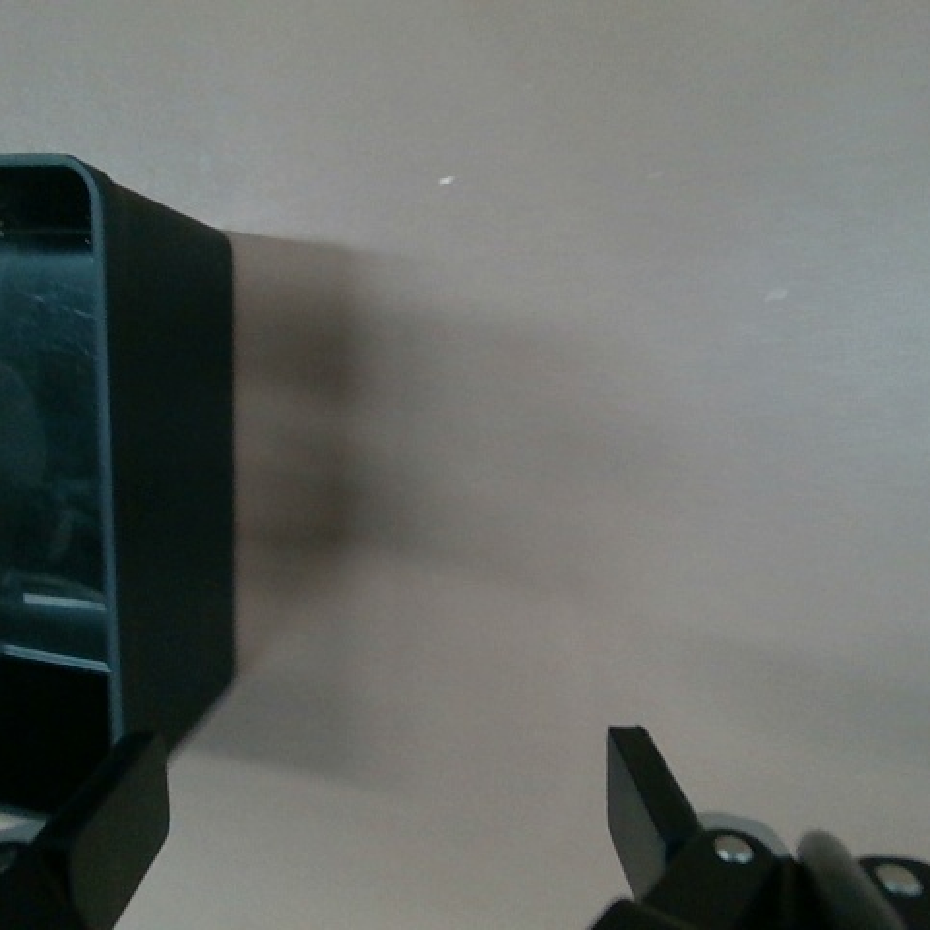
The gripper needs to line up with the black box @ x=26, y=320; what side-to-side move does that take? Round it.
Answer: left: 19 cm
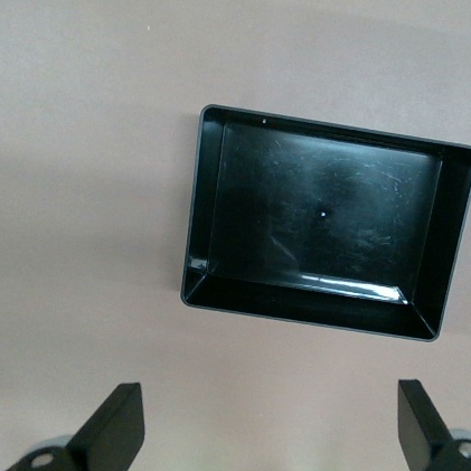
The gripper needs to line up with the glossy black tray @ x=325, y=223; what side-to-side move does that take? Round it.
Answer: right: 5 cm
